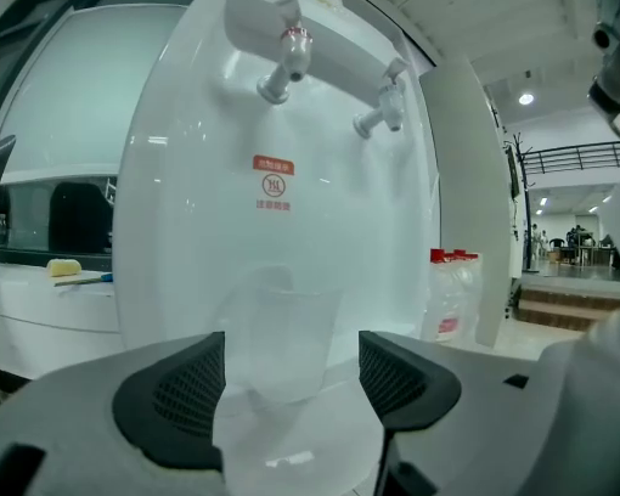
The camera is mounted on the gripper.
- Which is more close to camera, the spot at pixel (450, 252) or the spot at pixel (242, 108)? Answer in a sentence.
- Out of the spot at pixel (450, 252) and the spot at pixel (242, 108), closest to the camera is the spot at pixel (242, 108).
- Report the depth value at the spot at pixel (311, 192). Answer in a sentence.
- Looking through the camera, the spot at pixel (311, 192) is about 129 millimetres away.
- Quick one: the spot at pixel (135, 297) nearer the lens than the spot at pixel (426, 255)?
- Yes
- Depth to the spot at pixel (332, 144), please. Answer in a sentence.
- The camera sees the spot at pixel (332, 144) at a depth of 161 millimetres.
